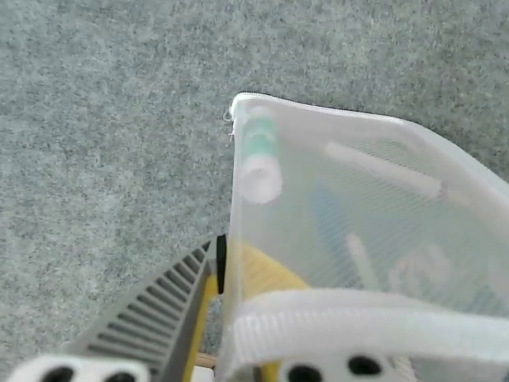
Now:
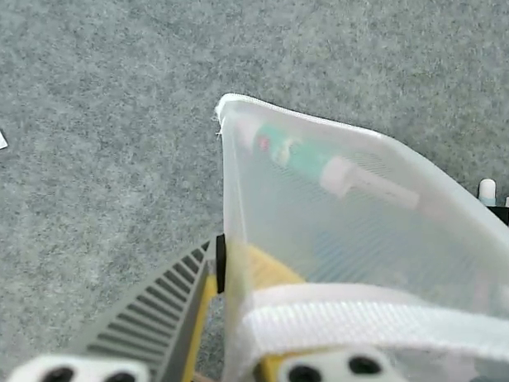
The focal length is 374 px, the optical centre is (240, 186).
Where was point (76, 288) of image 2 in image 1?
[79, 299]
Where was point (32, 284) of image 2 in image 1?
[38, 304]
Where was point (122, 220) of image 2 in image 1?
[106, 225]
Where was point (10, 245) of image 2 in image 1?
[5, 272]
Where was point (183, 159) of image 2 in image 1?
[152, 149]
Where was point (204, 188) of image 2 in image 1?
[181, 174]
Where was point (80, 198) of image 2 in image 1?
[60, 213]
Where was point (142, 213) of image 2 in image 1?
[124, 214]
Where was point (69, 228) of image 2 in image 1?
[57, 244]
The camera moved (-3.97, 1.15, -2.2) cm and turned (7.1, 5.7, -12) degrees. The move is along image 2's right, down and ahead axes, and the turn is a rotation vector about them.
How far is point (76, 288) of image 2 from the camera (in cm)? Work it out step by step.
Match in image 1: (79, 299)
Lens distortion: small
Corrected for the turn = (79, 299) rotated by (-7.1, -5.7, 12) degrees = (-3, 315)
Disparity in x = -3 - 76 = -79 px
Pixels from centre = -3 - 240 = -243 px
Depth = (focal length * move right - pixels from centre * move ahead) / disparity = (374 * (-3.97) - (-243) * (-2.2)) / (-79) = (-1484.78 - 534.6) / (-79) = -2019.38 / (-79) = 25.6 cm
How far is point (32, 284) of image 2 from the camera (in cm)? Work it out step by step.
Match in image 1: (38, 304)
Lens distortion: small
Corrected for the turn = (38, 304) rotated by (-7.1, -5.7, 12) degrees = (-51, 312)
Disparity in x = -51 - 32 = -83 px
Pixels from centre = -51 - 240 = -291 px
Depth = (focal length * move right - pixels from centre * move ahead) / disparity = (374 * (-3.97) - (-291) * (-2.2)) / (-83) = (-1484.78 - 640.2) / (-83) = -2124.98 / (-83) = 25.6 cm
